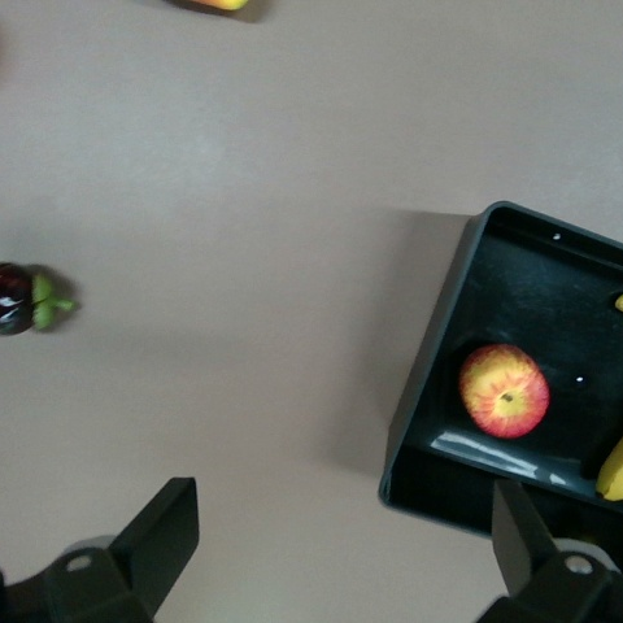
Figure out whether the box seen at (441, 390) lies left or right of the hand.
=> Right
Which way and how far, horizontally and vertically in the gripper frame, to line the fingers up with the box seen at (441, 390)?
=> Right 7.1 centimeters / down 3.3 centimeters
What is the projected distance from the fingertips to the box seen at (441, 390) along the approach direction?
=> Approx. 30.4 centimeters
